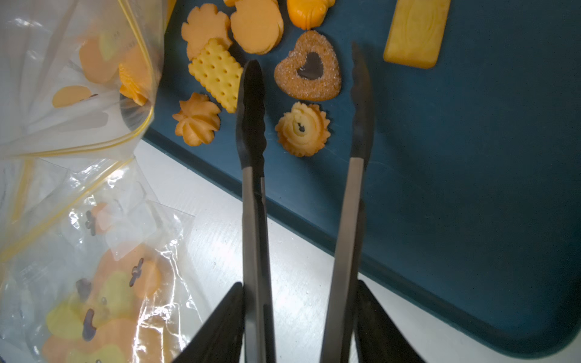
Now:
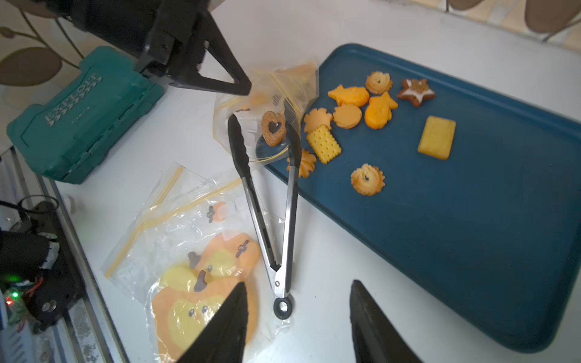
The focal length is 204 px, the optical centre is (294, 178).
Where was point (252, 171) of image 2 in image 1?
[134, 149]
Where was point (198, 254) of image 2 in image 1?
[88, 281]
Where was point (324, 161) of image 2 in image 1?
[230, 108]
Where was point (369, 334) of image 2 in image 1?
on the gripper
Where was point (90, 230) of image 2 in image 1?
out of view
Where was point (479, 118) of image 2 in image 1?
out of view
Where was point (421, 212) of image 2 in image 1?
[390, 170]
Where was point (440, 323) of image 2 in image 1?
[414, 327]
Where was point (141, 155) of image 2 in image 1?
out of view
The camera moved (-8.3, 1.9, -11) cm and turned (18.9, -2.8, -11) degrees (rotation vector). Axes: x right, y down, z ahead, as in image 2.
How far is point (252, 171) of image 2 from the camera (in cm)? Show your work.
Match in image 1: (134, 149)
Lens distortion: small
Corrected for the turn = (134, 149) rotated by (-18.9, 2.8, 11) degrees = (153, 188)
Disparity in x = 153 - 252 = -99 px
Pixels from centre = 153 - 294 = -141 px
Depth = (focal length * move right - pixels from centre * move ahead) / disparity = (204 * (-8.3) - (-141) * (-11)) / (-99) = (-1693.2 - 1551) / (-99) = -3244.2 / (-99) = 32.8 cm
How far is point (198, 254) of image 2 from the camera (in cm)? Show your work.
Match in image 1: (88, 281)
Lens distortion: small, but non-square pixels can throw off triangulation
Estimated depth ≈ 28.6 cm
